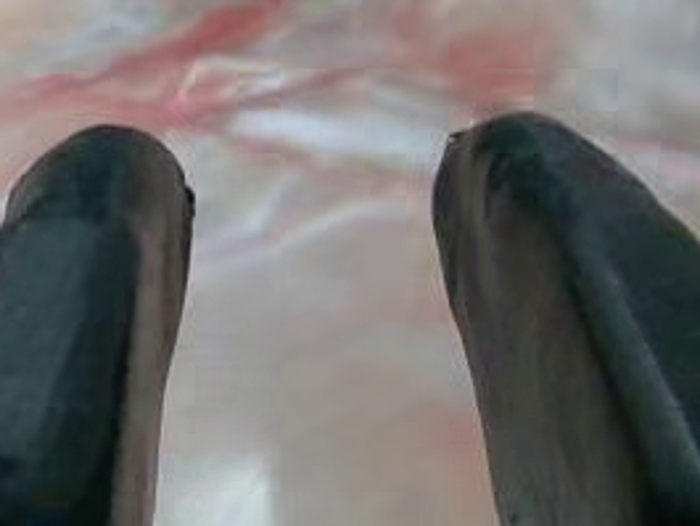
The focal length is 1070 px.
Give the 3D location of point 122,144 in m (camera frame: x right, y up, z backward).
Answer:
(-0.020, 0.010, -0.090)

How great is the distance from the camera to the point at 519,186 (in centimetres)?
8.5

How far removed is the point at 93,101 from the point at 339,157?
9.2cm

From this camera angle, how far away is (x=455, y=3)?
1.317 ft

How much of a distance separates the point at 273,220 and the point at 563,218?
0.739 feet

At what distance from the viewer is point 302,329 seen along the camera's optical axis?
263 mm

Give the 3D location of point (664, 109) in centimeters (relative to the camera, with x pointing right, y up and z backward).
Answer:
(9.8, 4.8, -33.8)

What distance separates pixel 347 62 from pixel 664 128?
0.11 m

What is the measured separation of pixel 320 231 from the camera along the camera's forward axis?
295 mm

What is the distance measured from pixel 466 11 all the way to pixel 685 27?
0.08 meters

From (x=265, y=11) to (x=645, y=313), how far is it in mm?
353

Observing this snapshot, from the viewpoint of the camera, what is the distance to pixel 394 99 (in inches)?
13.72

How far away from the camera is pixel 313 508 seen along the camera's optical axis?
0.22 meters

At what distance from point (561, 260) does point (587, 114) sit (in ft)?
0.90

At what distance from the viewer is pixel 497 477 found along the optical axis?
0.09 meters

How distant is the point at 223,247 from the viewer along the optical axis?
0.950 feet

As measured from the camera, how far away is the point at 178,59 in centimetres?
37.5

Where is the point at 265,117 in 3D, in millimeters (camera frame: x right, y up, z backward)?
(-29, 47, -343)
